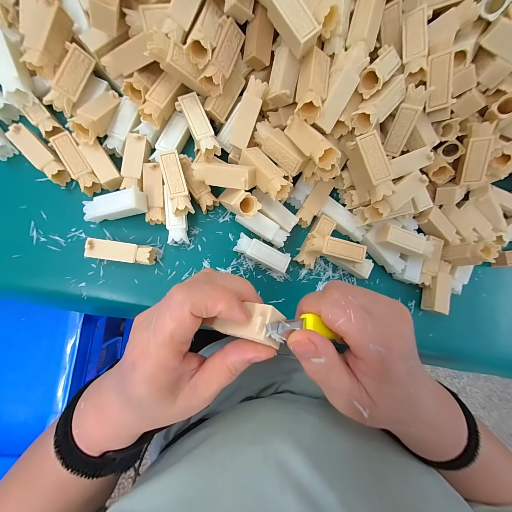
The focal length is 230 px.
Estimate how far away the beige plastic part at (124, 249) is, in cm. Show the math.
Endpoints: (84, 246), (156, 256)
True size ≈ 7.5 cm
Size in pixels = √((156 - 84)² + (256 - 246)²) = 73 px
Depth = focal length × true size / size in pixels = 230 × 7.5 / 73 = 23.6 cm
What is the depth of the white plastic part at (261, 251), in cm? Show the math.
Endpoints: (237, 241), (288, 266)
True size ≈ 6.4 cm
Size in pixels = √((288 - 237)² + (266 - 241)²) = 57 px
Depth = focal length × true size / size in pixels = 230 × 6.4 / 57 = 25.8 cm
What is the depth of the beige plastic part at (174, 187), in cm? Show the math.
Endpoints: (166, 152), (184, 214)
True size ≈ 6.6 cm
Size in pixels = √((184 - 166)² + (214 - 152)²) = 65 px
Depth = focal length × true size / size in pixels = 230 × 6.6 / 65 = 23.4 cm
